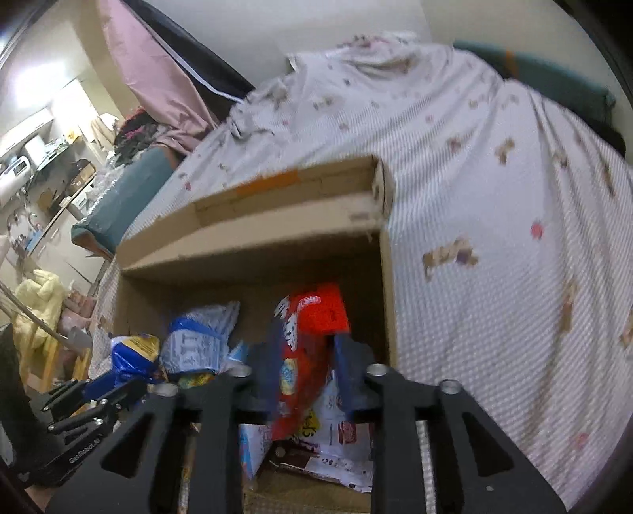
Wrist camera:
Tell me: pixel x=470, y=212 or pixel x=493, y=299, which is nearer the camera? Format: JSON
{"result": "pixel x=493, y=299"}

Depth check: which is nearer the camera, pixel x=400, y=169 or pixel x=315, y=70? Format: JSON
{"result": "pixel x=400, y=169"}

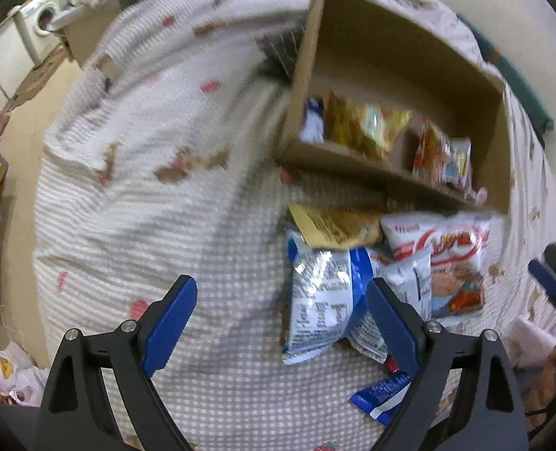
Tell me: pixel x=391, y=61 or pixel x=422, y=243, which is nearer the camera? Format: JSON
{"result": "pixel x=422, y=243"}

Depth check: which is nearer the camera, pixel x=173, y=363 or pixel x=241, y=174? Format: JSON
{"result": "pixel x=173, y=363"}

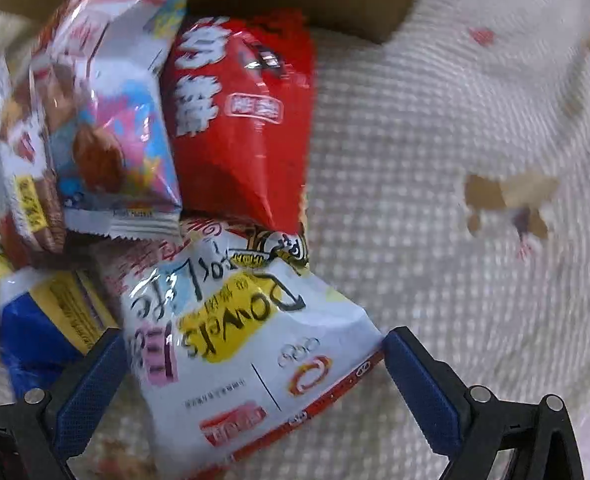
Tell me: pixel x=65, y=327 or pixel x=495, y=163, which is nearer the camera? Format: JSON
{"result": "pixel x=65, y=327"}

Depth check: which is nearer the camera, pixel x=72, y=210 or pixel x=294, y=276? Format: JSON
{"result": "pixel x=72, y=210"}

